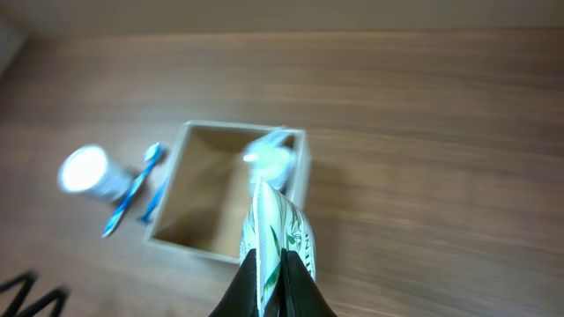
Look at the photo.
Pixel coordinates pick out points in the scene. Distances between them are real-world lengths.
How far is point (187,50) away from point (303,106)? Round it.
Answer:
13 inches
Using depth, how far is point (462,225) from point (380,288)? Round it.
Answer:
6 inches
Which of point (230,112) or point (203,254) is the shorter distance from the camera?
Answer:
point (203,254)
